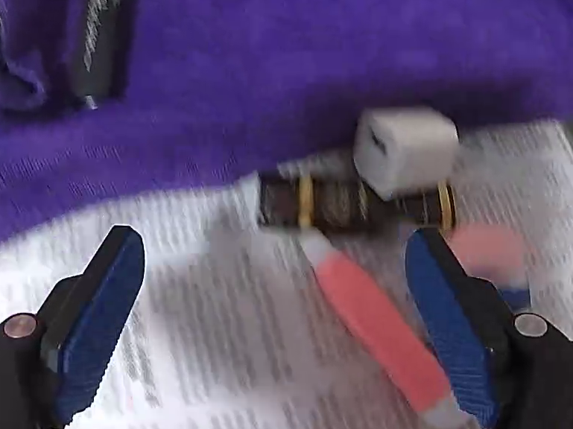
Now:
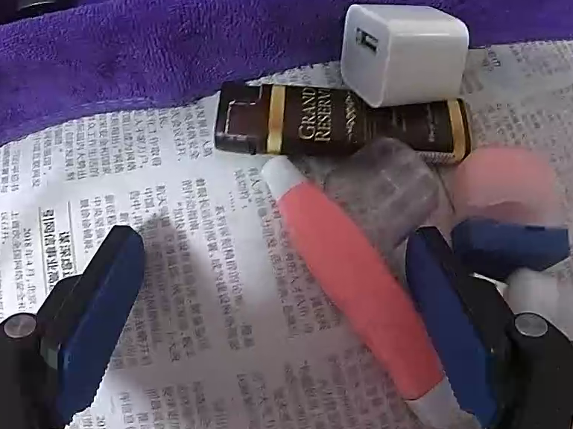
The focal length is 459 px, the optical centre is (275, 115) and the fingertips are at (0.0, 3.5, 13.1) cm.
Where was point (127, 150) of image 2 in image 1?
[180, 224]
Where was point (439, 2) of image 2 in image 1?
[435, 100]
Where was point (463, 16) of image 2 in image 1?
[454, 114]
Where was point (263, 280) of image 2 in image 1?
[298, 327]
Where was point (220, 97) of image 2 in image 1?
[259, 184]
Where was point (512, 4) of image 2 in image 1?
[494, 99]
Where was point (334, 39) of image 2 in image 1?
[348, 134]
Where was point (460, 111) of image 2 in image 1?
[447, 192]
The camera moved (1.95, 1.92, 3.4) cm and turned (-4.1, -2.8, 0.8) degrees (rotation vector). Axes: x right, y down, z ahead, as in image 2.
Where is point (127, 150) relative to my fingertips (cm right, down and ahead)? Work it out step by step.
Match in image 1: (180, 224)
Lens distortion: small
Without the rotation = (180, 224) rotated by (4.1, 2.8, -0.8) degrees = (206, 190)
Shift in x = 206 - 127 = 79 px
Pixels from centre = 206 - 275 = -69 px
Depth = (focal length * move right - pixels from centre * move ahead) / shift = (459 * 1.95 - (-69) * 3.4) / 79 = (895.05 - (-234.6)) / 79 = 1129.65 / 79 = 14.3 cm
Right of the camera ≈ -4.8 cm
Down from the camera ≈ 1.1 cm
From the fingertips = (right, down, depth) - fingertips = (-4.8, 1.1, 14.3) - (0.0, 3.5, 13.1) = (-4.8, -2.4, 1.2) cm
Between the fingers? no
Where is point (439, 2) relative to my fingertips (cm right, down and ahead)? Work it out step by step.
Match in image 1: (435, 100)
Lens distortion: too large to triangulate
Depth ≈ 13.8 cm
Right of the camera ≈ 5.3 cm
Down from the camera ≈ -3.6 cm
From the fingertips = (right, down, depth) - fingertips = (5.3, -3.6, 13.8) - (0.0, 3.5, 13.1) = (5.3, -7.1, 0.7) cm
Between the fingers? no
